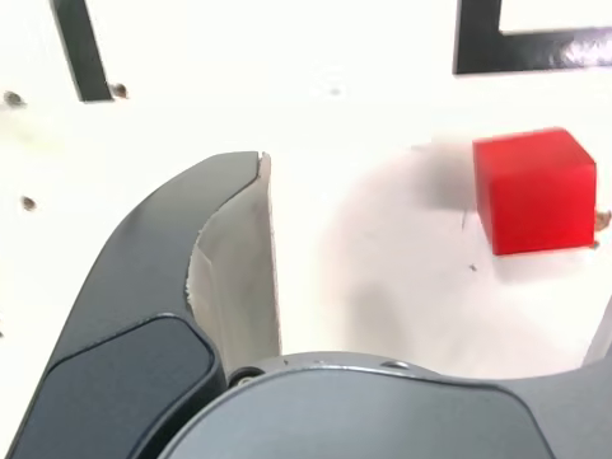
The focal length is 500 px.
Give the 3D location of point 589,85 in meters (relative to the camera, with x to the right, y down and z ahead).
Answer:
(0.124, -0.063, 0.223)

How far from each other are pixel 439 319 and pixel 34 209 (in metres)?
0.255

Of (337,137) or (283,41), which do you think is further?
(337,137)

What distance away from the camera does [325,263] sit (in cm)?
29.1

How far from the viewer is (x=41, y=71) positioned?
24.5 centimetres

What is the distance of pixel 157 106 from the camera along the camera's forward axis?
249 millimetres

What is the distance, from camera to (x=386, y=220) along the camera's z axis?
10.66 inches

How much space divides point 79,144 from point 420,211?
19.0 centimetres

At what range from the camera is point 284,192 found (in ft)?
0.880

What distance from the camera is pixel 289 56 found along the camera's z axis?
22.9 centimetres

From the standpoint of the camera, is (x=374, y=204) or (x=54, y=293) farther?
(x=54, y=293)

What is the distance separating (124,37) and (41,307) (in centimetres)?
20.8

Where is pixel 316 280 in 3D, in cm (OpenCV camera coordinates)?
(0.6, 3.0, 29.8)

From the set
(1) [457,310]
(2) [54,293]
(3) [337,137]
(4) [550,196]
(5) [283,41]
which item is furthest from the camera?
(2) [54,293]

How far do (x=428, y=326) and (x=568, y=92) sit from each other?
0.492ft

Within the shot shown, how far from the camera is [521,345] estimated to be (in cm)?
30.7

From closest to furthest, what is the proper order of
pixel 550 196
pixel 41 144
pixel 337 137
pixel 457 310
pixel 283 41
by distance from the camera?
pixel 550 196 < pixel 283 41 < pixel 337 137 < pixel 41 144 < pixel 457 310

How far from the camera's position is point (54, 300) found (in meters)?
0.334

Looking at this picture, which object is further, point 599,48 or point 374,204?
point 374,204

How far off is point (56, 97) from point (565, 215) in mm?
250

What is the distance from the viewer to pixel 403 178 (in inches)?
10.09

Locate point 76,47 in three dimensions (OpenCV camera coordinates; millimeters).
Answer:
(-115, -91, 236)

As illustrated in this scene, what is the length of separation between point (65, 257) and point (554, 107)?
290 mm
